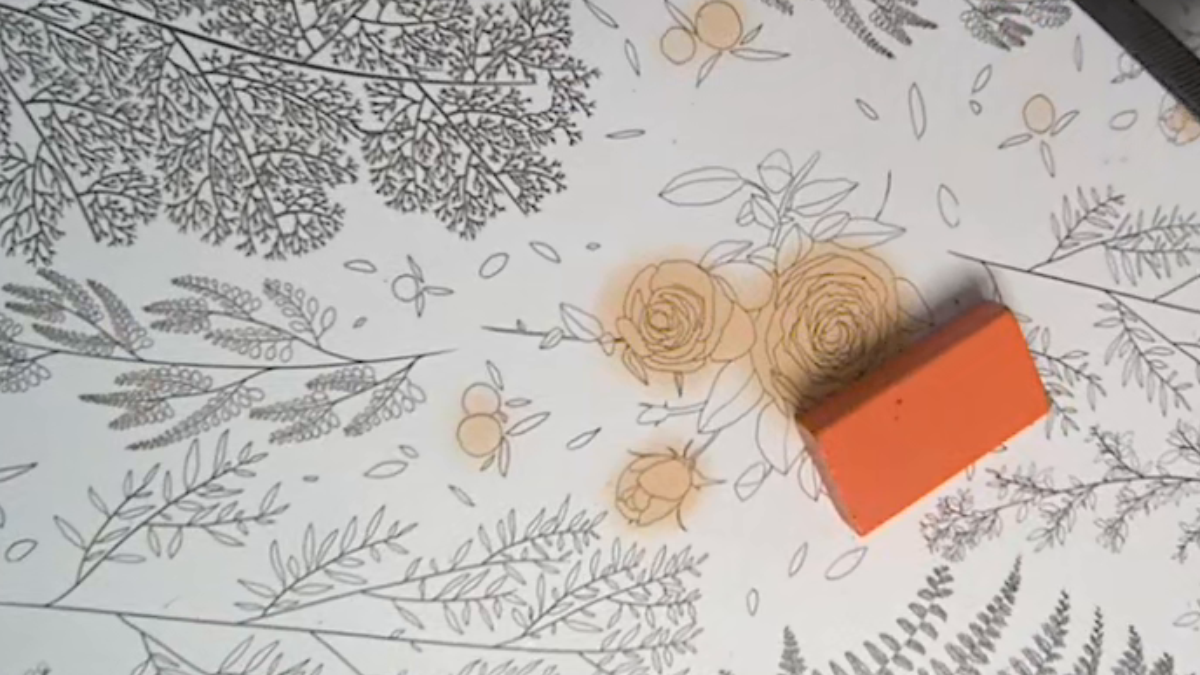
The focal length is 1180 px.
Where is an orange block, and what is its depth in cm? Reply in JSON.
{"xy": [949, 402], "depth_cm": 29.4}
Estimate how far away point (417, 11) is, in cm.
26.2
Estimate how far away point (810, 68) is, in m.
0.290
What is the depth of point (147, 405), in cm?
25.6
